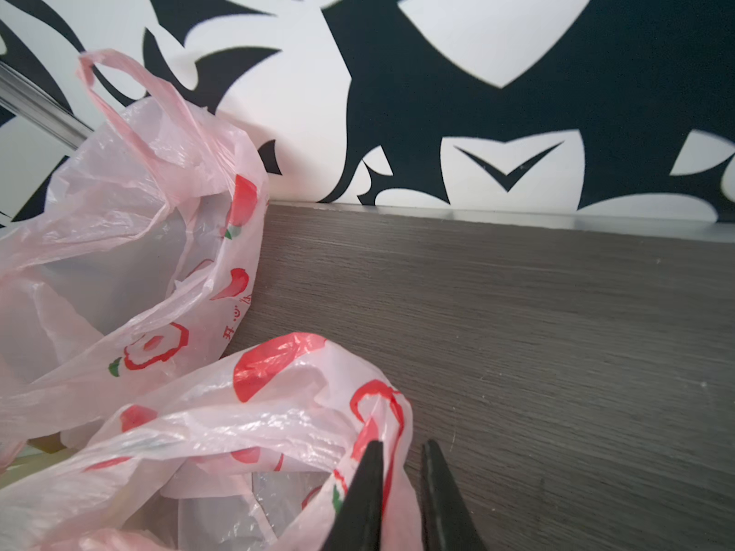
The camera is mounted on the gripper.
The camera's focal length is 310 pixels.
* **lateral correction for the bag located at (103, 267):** Left
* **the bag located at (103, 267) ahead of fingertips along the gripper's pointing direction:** 0.209m
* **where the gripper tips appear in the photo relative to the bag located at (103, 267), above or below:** Below
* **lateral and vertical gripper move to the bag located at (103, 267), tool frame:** Left by 0.304m, down by 0.039m
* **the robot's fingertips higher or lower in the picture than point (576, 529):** Higher
